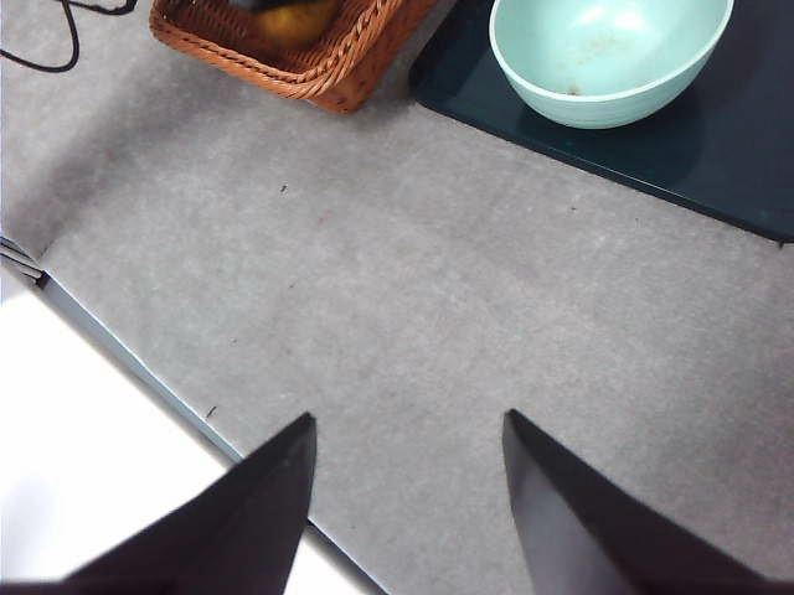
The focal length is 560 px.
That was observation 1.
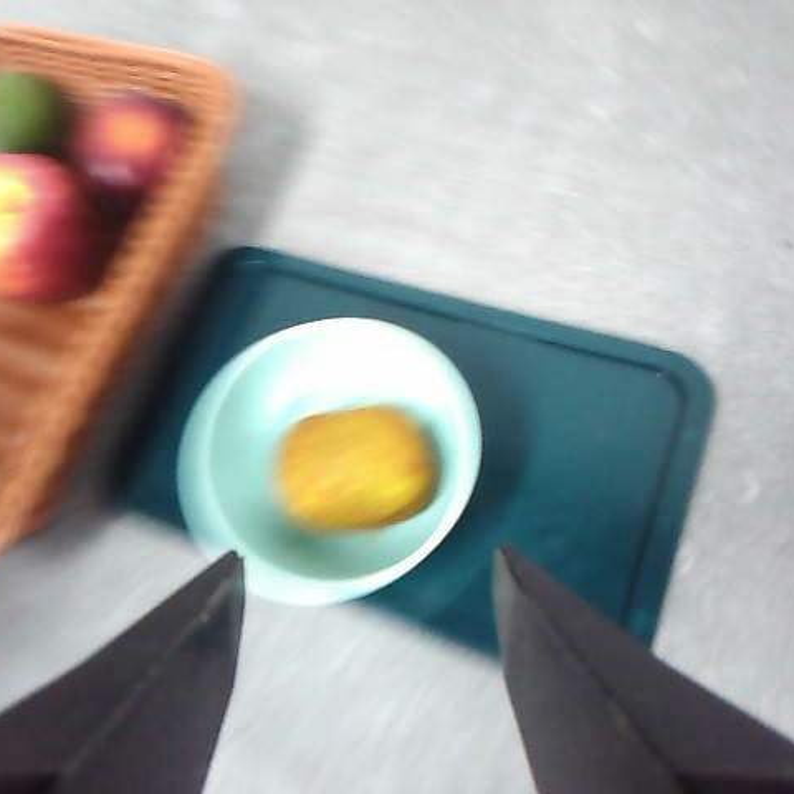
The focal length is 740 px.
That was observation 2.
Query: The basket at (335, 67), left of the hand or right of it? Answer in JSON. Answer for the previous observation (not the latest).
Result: {"result": "left"}
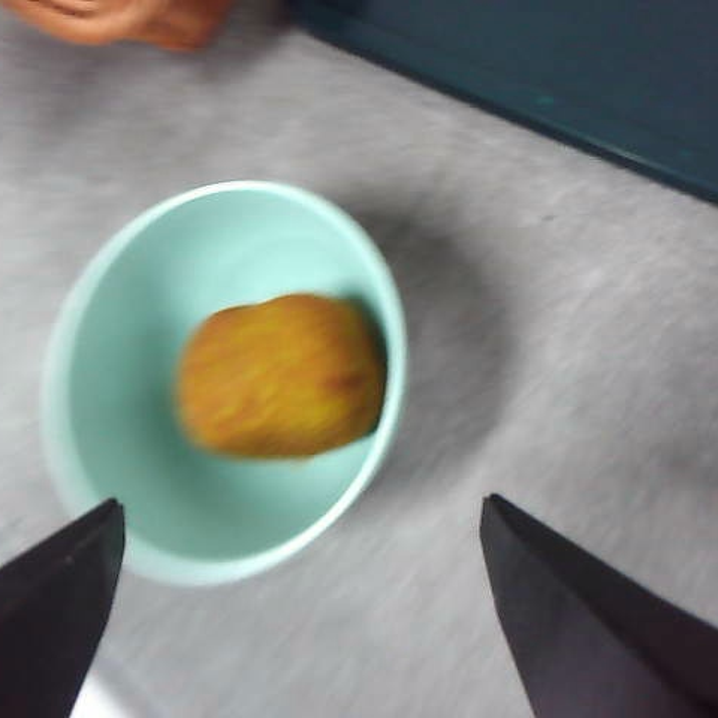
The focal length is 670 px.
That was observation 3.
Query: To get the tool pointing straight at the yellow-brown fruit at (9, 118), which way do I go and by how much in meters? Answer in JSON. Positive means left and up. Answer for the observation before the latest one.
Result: {"left_m": 0.187, "up_m": 0.065}
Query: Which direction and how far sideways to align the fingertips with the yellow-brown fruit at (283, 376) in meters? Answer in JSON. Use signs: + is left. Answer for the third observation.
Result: {"left_m": 0.006}
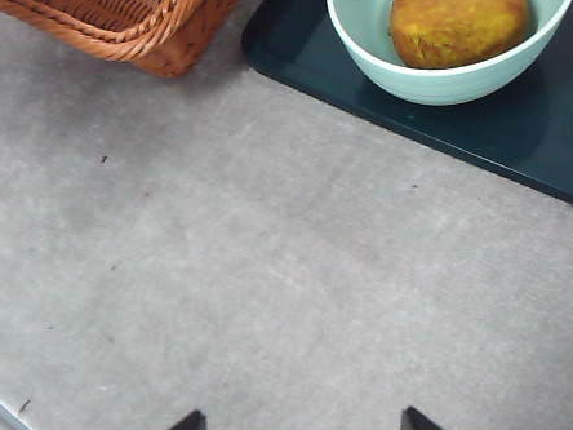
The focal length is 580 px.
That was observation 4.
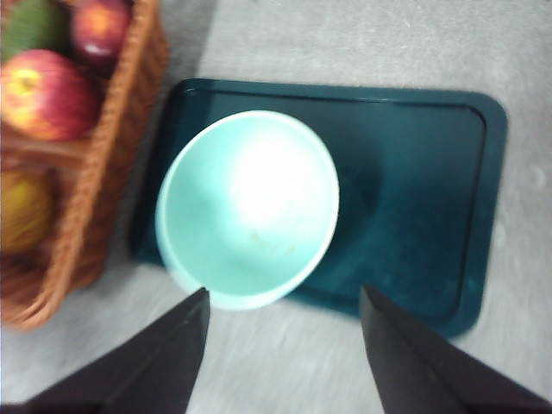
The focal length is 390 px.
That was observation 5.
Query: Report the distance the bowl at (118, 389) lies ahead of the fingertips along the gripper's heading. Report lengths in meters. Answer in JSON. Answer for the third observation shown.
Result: {"result_m": 0.112}
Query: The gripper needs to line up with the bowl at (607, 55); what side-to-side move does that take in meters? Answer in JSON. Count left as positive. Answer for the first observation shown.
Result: {"left_m": -0.122}
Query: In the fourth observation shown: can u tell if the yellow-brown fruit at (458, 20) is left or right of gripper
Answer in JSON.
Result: {"result": "right"}
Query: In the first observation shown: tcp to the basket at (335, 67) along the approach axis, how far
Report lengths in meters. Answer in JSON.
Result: {"result_m": 0.257}
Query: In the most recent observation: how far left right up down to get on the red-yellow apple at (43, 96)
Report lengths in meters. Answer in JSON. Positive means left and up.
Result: {"left_m": 0.183, "up_m": 0.042}
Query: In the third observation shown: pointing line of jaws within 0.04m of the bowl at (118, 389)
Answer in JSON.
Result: {"result": false}
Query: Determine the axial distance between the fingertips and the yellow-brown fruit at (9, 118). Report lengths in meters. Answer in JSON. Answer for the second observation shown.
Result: {"result_m": 0.316}
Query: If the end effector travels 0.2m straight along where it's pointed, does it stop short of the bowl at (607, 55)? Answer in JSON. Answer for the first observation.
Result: {"result": true}
